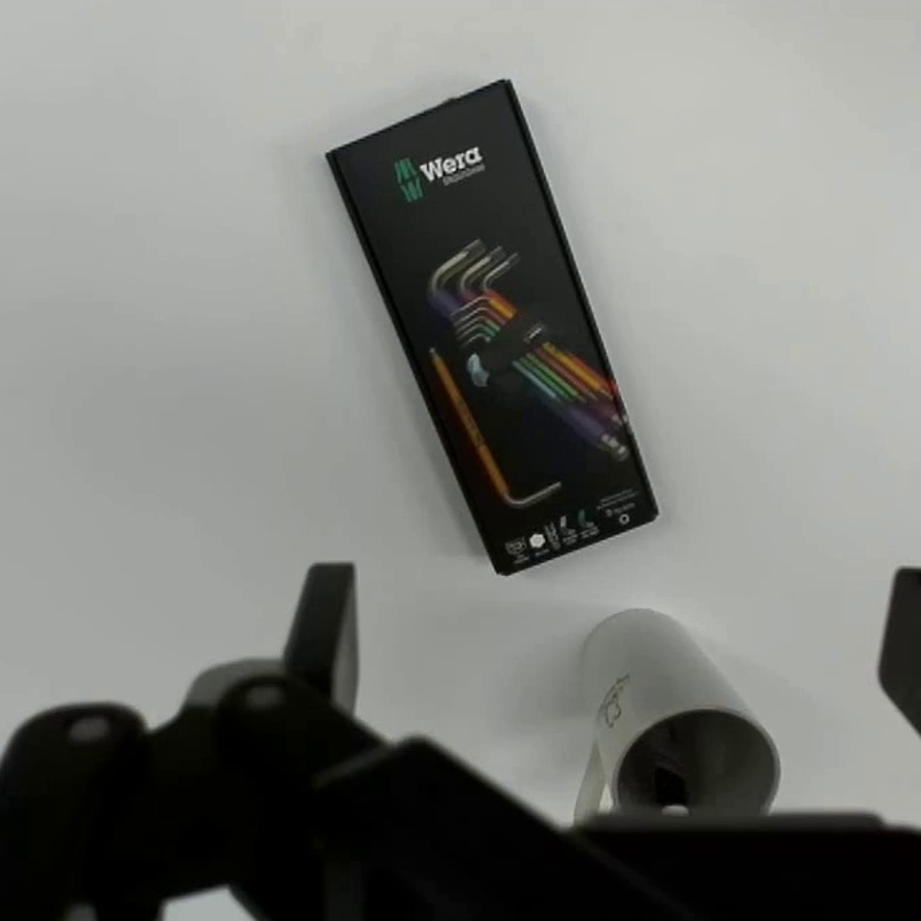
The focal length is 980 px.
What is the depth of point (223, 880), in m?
0.117
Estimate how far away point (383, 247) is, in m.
0.493
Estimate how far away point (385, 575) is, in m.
0.582
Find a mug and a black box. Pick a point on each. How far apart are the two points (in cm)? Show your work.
Mug: at (684, 753), depth ≈ 53.0 cm
Black box: at (445, 189), depth ≈ 48.6 cm
Gap across the image ≈ 31.8 cm
Depth gap = 53.0 - 48.6 = 4.4 cm
Straight-line distance = sqrt(gap across the image^2 + depth gap^2) = sqrt(31.8^2 + 4.4^2) = 32.1 cm
